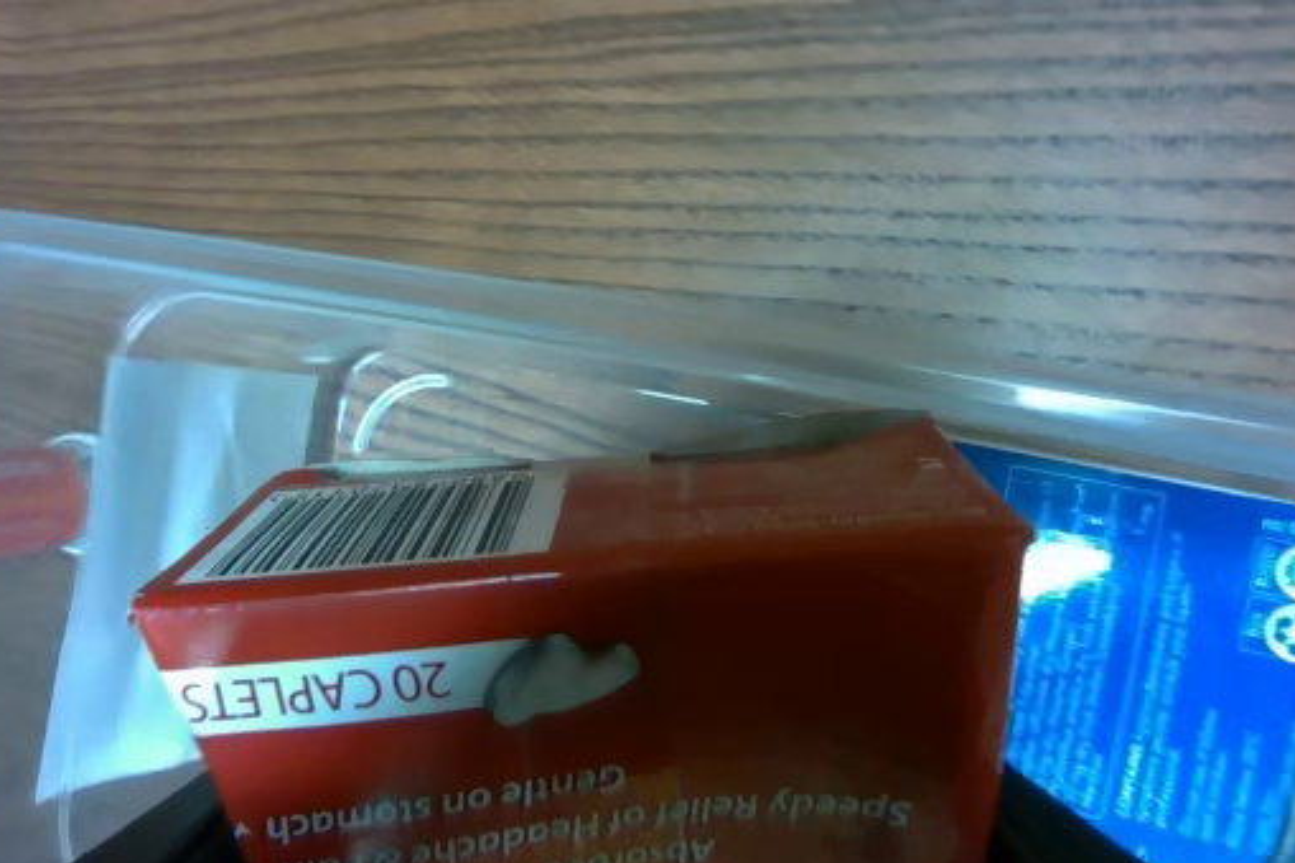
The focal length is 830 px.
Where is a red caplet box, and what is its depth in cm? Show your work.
Pixel: (594, 665)
Opposite edges: (164, 674), (1009, 662)
Apparent size = √((1009 - 164)² + (674 - 662)²) = 845 px
True size ≈ 6.8 cm
Depth = focal length × true size / apparent size = 830 × 6.8 / 845 = 6.7 cm
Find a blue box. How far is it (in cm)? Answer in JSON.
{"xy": [1179, 635], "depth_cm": 13.1}
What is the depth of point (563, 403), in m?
0.20
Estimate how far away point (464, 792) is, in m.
0.07
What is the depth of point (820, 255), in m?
0.18
